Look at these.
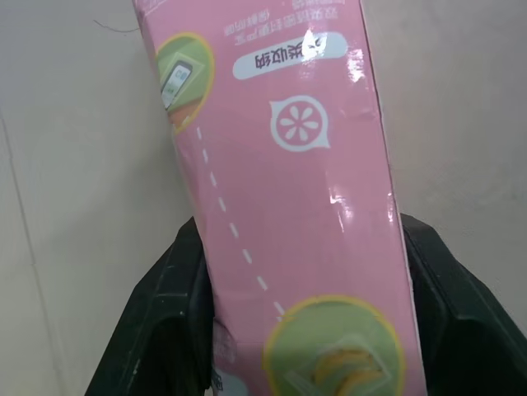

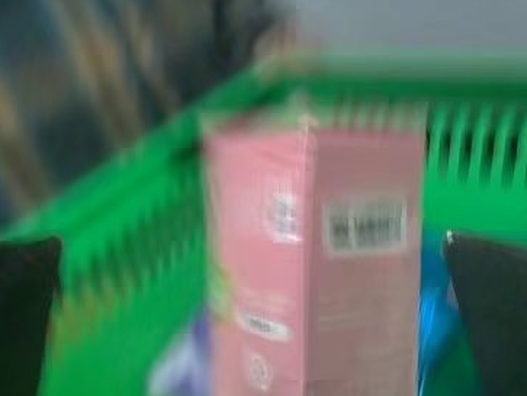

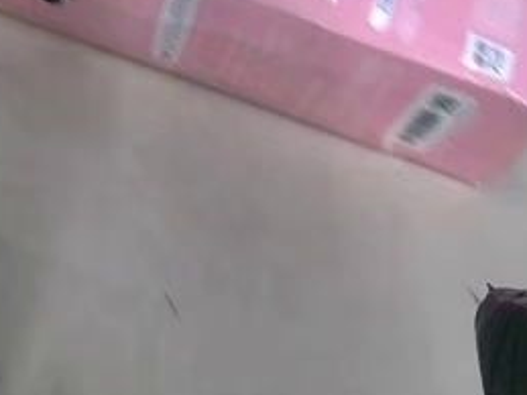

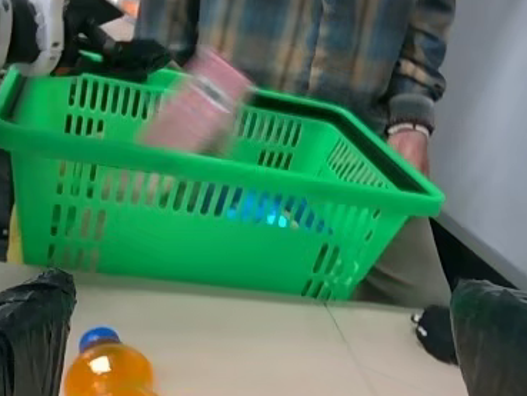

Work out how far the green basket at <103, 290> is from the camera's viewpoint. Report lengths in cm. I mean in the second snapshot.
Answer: 29.0
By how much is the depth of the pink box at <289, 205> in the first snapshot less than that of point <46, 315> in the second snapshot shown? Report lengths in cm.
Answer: 3.1
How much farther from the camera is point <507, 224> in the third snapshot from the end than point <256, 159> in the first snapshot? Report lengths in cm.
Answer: 28.3
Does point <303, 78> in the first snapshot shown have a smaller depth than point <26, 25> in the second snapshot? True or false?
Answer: True
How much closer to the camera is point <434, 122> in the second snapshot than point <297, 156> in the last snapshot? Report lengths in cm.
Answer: 40.4
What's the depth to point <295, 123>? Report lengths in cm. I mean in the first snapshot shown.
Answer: 6.2
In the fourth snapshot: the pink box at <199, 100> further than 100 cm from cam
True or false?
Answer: False
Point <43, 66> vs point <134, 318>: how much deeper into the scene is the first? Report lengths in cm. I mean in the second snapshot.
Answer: 13.8
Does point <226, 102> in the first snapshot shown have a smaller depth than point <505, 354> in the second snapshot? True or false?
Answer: True
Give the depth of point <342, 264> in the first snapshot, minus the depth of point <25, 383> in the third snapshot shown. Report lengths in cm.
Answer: -11.0
